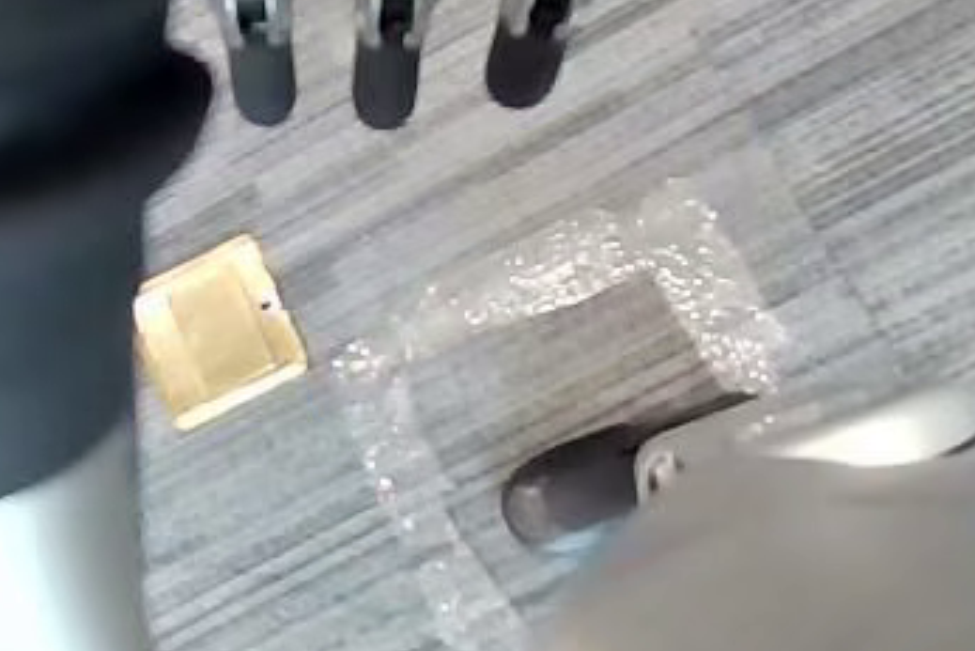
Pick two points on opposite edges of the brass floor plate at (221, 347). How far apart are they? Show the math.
Physical span ≈ 11.5 cm
Endpoints: (182, 266), (246, 398)
Span in the image = √((246 − 182)² + (398 − 266)²) = 147 px
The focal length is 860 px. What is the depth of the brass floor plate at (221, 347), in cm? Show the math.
Depth = focal length × physical span / span in the image = 860 × 11.5 / 147 = 67.3 cm
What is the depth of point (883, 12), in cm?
61.2
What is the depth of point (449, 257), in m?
0.65
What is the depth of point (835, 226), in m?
0.61
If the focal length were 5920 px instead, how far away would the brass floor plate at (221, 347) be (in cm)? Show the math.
Depth = focal length × physical span / span in the image = 5920 × 11.5 / 147 = 463.1 cm
